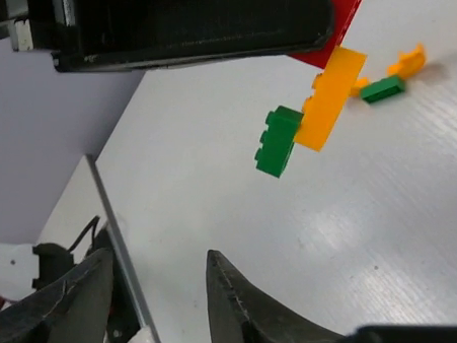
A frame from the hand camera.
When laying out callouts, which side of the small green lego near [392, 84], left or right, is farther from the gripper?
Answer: right
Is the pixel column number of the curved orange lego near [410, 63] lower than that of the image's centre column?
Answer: no
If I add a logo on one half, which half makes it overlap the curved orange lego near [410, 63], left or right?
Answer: right
